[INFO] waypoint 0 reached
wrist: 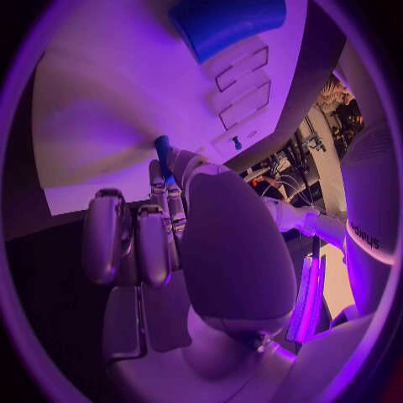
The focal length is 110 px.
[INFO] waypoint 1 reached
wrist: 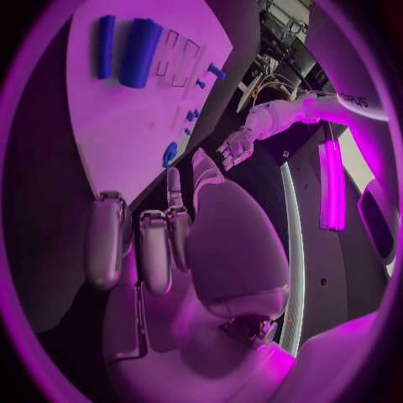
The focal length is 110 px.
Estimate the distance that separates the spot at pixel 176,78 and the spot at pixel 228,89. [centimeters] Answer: 47.5 centimetres
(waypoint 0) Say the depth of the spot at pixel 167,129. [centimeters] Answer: 12.2 centimetres
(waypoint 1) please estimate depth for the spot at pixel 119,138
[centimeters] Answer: 14.1 centimetres
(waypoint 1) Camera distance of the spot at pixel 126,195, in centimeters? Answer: 25.7 centimetres
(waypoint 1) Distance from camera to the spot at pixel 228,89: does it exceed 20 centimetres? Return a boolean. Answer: true
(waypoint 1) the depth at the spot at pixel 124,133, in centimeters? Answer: 14.6 centimetres
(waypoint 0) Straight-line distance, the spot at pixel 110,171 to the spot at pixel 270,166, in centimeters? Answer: 164.2 centimetres
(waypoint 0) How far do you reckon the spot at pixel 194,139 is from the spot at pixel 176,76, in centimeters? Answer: 9.6 centimetres
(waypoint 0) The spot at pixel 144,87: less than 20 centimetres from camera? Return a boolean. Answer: true
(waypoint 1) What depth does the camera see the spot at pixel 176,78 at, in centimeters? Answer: 14.2 centimetres
